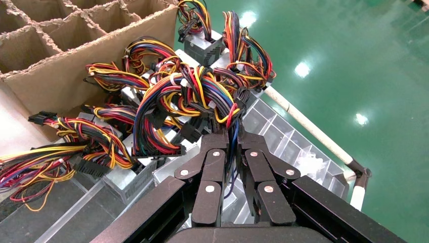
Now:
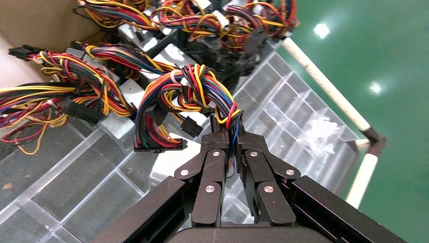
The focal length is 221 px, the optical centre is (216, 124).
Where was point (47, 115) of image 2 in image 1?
[55, 172]
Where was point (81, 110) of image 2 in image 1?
[89, 165]
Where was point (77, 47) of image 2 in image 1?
[87, 110]
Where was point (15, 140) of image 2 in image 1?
[23, 198]
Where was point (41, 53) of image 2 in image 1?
[59, 119]
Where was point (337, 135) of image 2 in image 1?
[325, 170]
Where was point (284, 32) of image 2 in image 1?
[264, 83]
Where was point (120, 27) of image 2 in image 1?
[122, 90]
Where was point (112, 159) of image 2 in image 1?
[112, 210]
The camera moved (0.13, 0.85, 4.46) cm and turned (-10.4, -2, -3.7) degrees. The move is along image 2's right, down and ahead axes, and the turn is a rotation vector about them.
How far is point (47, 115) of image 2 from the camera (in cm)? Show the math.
Match in image 1: (55, 172)
Lens distortion: small
With the camera's turn undone = (55, 172) rotated by (10.4, 2, 3.7) degrees = (68, 121)
Disparity in x = 68 − 47 = 21 px
Pixels from centre = 68 − 216 = -148 px
Depth = (focal length × move right − pixels from centre × move ahead) ÷ disparity = (221 × 0.13 − (-148) × 4.46) ÷ 21 = (28.73 − (-660.08)) ÷ 21 = 688.81 ÷ 21 = 32.8 cm
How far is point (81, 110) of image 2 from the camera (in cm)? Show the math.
Match in image 1: (89, 165)
Lens distortion: small
With the camera's turn undone = (89, 165) rotated by (10.4, 2, 3.7) degrees = (100, 116)
Disparity in x = 100 − 81 = 19 px
Pixels from centre = 100 − 216 = -116 px
Depth = (focal length × move right − pixels from centre × move ahead) ÷ disparity = (221 × 0.13 − (-116) × 4.46) ÷ 19 = (28.73 − (-517.36)) ÷ 19 = 546.09 ÷ 19 = 28.7 cm
